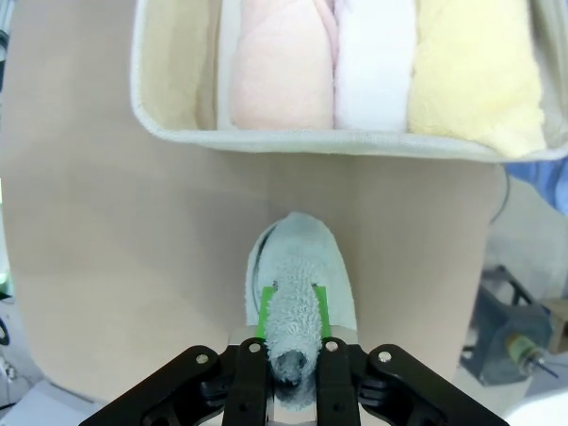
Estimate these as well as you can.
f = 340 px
Point (20, 190) appears at a camera distance of 35 cm.
From the camera's viewpoint, the farther of point (312, 318) and point (122, 273) is point (122, 273).
Depth comparison of point (402, 270) and point (56, 369): the farther is point (56, 369).
The z-distance from the camera to point (483, 334) is 91 cm.
From the lens, point (48, 315) is about 38 cm away.
Straight-line distance, point (483, 334) to point (402, 270): 84 cm.
The estimated distance from point (312, 318) to point (20, 190) is 42 cm.
